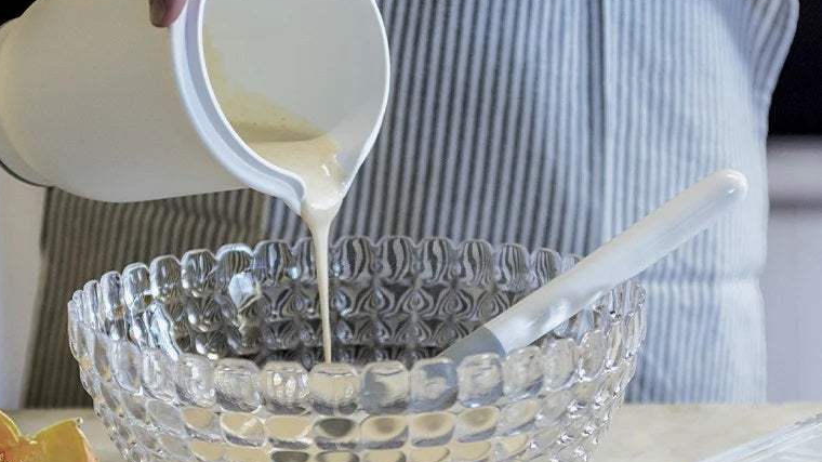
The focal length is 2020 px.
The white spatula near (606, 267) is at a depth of 101.3 centimetres.
